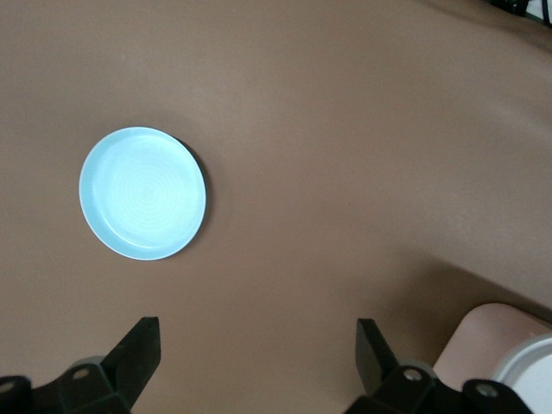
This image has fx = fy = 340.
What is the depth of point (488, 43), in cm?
40.4
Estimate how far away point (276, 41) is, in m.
0.432
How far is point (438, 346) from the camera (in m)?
0.465
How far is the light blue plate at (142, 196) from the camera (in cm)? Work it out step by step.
Real size ≈ 18.5 cm
Opposite edges: (142, 128), (142, 259)
Size in pixels = 259 − 128 = 131 px
Distance = focal length × real size / size in pixels = 340 × 18.5 / 131 = 48.0 cm
